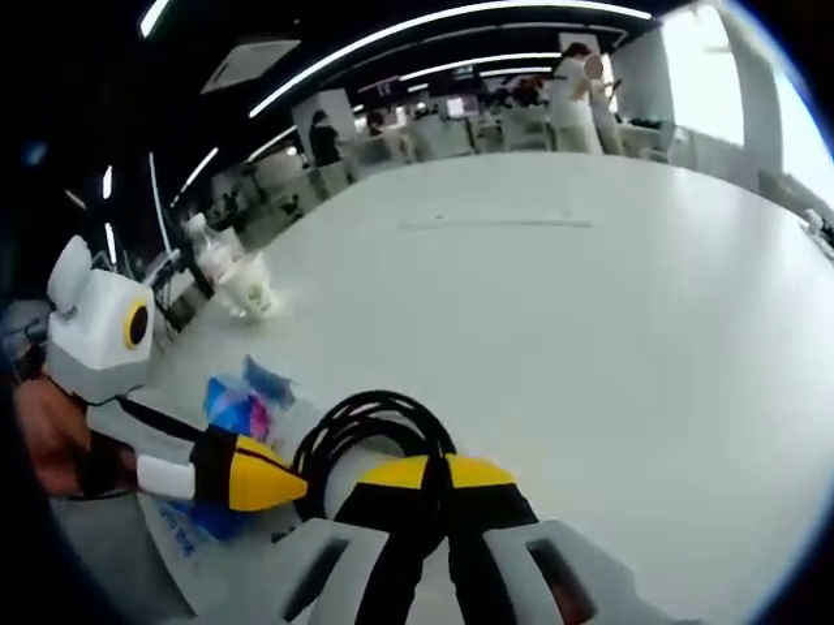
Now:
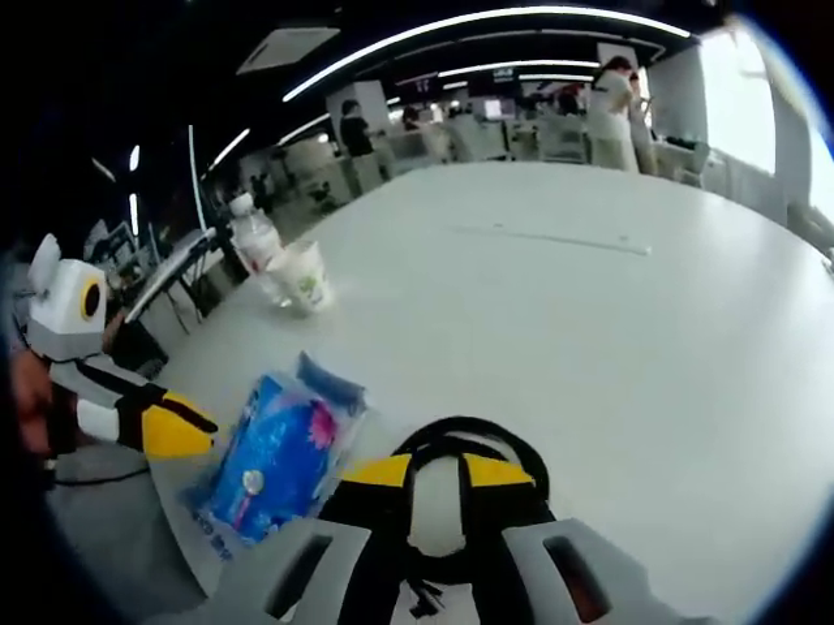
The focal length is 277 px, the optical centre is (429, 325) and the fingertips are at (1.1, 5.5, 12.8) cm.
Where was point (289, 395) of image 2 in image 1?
[231, 393]
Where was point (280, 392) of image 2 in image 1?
[225, 391]
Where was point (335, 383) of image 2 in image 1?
[270, 378]
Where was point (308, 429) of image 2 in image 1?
[248, 423]
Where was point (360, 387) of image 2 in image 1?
[286, 379]
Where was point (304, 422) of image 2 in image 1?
[245, 417]
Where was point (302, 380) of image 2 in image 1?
[247, 380]
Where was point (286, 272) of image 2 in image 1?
[235, 284]
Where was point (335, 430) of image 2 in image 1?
[268, 422]
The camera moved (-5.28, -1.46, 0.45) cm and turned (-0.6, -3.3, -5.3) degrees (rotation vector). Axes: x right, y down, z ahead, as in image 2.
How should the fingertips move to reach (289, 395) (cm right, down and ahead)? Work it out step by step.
Same point in image 1: (231, 393)
Lens distortion: too large to triangulate
Depth ≈ 19.4 cm
Right of the camera ≈ -11.1 cm
Down from the camera ≈ 5.5 cm
Offset = (right, down, depth) - fingertips = (-11.1, 5.5, 19.4) - (1.1, 5.5, 12.8) = (-12.2, 0.0, 6.6) cm
Between the fingers? no
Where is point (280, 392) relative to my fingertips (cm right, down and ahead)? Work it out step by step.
Same point in image 1: (225, 391)
Lens distortion: too large to triangulate
Depth ≈ 19.2 cm
Right of the camera ≈ -11.8 cm
Down from the camera ≈ 5.3 cm
Offset = (right, down, depth) - fingertips = (-11.8, 5.3, 19.2) - (1.1, 5.5, 12.8) = (-12.9, -0.2, 6.4) cm
Between the fingers? no
